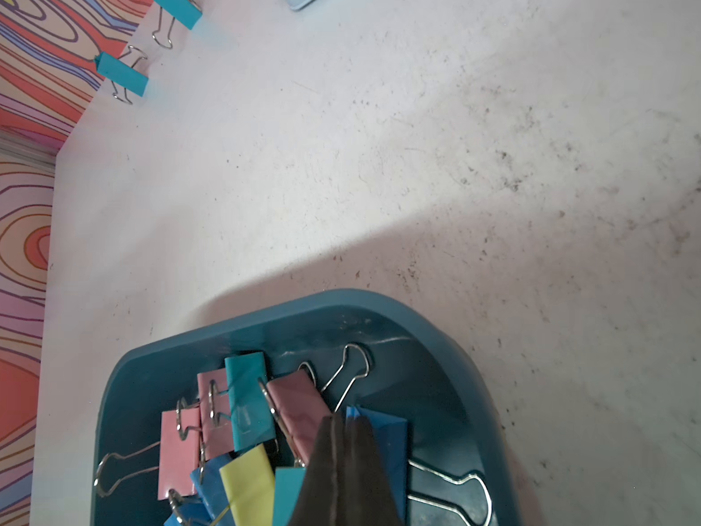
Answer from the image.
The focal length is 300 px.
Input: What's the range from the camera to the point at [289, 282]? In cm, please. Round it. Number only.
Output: 21
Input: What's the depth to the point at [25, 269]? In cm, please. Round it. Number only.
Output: 55
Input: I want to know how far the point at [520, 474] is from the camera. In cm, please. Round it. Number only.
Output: 13
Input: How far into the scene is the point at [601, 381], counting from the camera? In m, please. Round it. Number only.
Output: 0.12
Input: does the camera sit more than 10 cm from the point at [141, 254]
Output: Yes.
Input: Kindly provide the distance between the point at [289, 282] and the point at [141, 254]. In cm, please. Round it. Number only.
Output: 24
